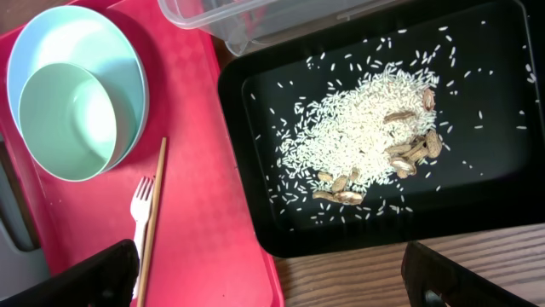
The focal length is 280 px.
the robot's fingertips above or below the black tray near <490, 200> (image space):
below
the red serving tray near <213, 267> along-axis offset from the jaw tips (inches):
6
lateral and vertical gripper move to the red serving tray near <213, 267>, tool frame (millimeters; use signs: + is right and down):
-66, +179
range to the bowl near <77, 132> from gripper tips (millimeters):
328
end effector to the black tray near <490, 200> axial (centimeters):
13
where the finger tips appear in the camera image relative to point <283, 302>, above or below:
above
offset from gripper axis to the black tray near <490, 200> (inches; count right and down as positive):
+8, +3
